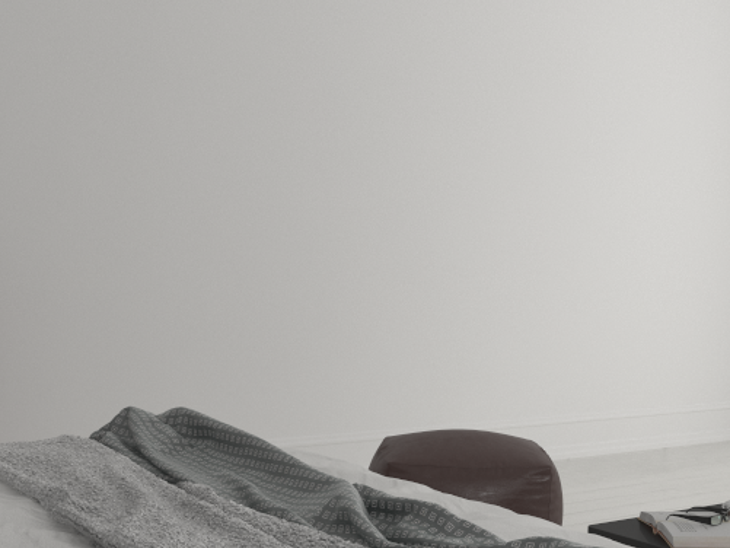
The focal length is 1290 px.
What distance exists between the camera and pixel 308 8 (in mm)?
5214

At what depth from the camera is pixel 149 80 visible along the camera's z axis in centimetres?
485

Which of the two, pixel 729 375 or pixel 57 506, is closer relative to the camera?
pixel 57 506

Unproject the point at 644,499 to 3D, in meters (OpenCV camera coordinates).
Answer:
(1.15, 0.93, 5.20)

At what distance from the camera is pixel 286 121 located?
518cm

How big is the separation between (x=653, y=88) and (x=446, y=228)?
1480 millimetres

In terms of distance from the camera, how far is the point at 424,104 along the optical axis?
5568 mm

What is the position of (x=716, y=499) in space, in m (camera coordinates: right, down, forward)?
(1.46, 0.94, 5.23)

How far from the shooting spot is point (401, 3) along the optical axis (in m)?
5.47

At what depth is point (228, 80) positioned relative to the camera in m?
5.03

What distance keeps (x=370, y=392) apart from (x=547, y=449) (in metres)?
1.07

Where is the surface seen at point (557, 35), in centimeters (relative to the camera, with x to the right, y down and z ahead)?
(89, -111, 599)

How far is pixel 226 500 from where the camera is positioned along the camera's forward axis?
2.24 metres

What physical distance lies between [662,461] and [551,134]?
1.66 metres

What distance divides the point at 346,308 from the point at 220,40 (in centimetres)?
119

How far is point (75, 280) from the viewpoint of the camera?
4719 millimetres

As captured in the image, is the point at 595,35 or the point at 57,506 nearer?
the point at 57,506

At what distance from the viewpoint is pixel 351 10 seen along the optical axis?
5.33 meters

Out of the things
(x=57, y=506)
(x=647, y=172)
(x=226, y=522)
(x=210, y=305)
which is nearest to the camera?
(x=226, y=522)

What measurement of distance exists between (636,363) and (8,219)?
3218mm

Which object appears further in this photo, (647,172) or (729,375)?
(729,375)

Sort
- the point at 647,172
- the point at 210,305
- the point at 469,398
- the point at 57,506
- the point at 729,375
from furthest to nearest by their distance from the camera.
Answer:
the point at 729,375, the point at 647,172, the point at 469,398, the point at 210,305, the point at 57,506

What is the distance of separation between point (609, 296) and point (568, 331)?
1.03ft
